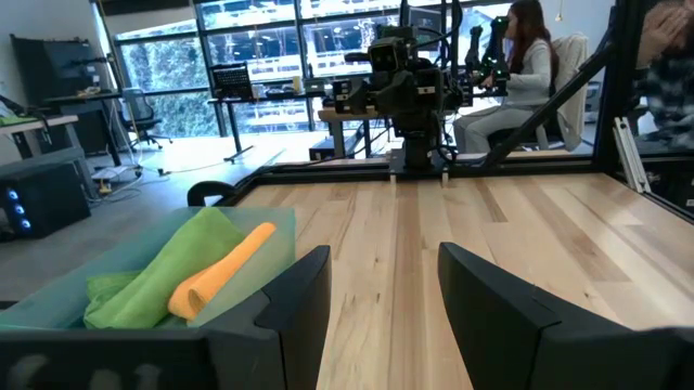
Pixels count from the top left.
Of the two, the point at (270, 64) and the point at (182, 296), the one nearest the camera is the point at (182, 296).
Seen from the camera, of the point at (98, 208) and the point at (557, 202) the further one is the point at (98, 208).
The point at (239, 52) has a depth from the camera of 3.96m.
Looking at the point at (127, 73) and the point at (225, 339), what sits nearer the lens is the point at (225, 339).
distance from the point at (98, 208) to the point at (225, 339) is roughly 3.97m
